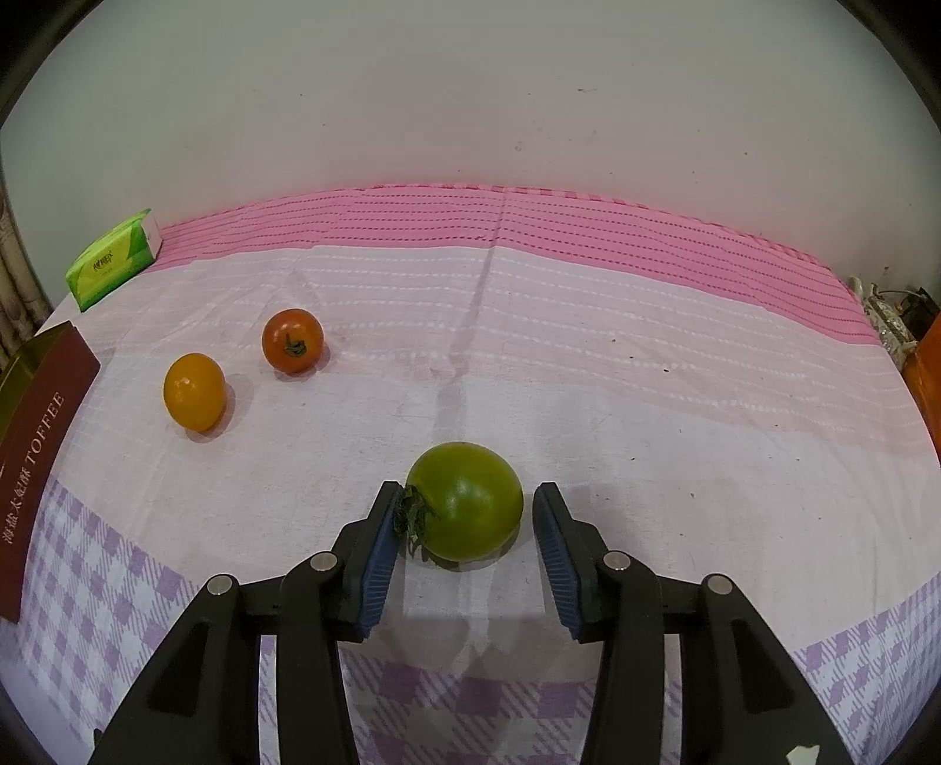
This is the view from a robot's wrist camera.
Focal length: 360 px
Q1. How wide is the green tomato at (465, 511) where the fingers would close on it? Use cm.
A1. 3.4 centimetres

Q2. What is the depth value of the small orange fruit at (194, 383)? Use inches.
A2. 5.1 inches

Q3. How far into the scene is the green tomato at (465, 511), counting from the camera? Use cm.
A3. 9.4 centimetres

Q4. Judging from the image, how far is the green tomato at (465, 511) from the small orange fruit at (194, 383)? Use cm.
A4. 13.2 centimetres

